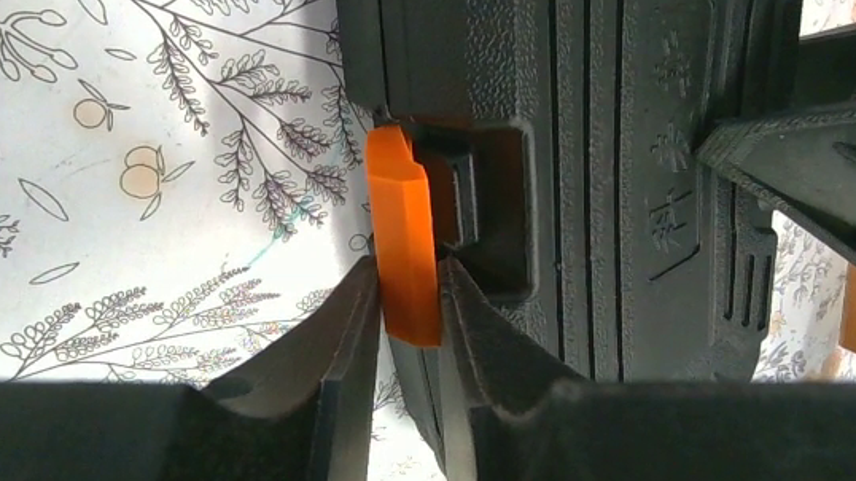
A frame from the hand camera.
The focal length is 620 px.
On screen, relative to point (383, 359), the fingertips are higher.
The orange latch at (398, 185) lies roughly 3.1 centimeters from the fingertips.
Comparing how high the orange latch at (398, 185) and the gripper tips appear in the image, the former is higher.
